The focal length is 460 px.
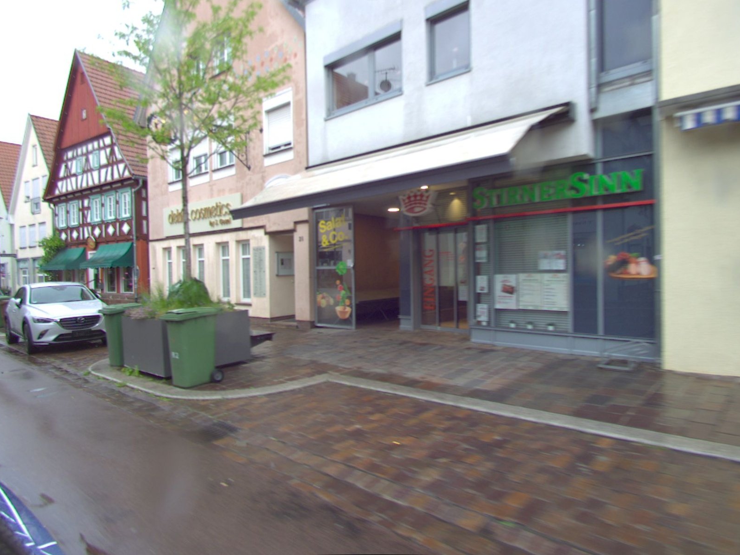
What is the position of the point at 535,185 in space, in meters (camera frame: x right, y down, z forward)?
(2.71, -1.46, 7.51)

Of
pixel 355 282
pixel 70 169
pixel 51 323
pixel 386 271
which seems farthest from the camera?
pixel 70 169

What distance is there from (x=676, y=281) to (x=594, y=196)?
5.65 ft

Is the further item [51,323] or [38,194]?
[38,194]

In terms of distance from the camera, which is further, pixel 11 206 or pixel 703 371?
pixel 11 206

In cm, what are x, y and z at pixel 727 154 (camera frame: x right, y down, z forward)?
(440, -147, 562)

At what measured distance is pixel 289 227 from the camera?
1217 centimetres

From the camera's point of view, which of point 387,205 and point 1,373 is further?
point 387,205

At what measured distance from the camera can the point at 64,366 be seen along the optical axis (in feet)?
28.8

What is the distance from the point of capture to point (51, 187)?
25918 mm

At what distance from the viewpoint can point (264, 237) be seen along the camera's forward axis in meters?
12.9

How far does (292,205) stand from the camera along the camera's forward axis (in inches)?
309

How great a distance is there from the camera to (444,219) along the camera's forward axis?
975 centimetres

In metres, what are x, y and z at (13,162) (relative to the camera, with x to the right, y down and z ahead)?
(-29.32, -9.18, 38.23)

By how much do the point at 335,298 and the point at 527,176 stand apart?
5.94 metres

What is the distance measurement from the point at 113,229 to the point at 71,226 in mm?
4800

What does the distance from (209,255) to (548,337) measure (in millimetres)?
11039

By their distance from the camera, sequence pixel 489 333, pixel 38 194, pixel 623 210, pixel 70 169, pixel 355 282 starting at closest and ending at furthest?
pixel 623 210 → pixel 489 333 → pixel 355 282 → pixel 70 169 → pixel 38 194

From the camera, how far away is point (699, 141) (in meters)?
5.83

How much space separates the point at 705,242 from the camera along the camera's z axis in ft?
19.1

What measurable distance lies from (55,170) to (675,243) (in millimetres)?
29377

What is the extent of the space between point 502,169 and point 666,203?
2.51m

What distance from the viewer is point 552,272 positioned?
767 centimetres
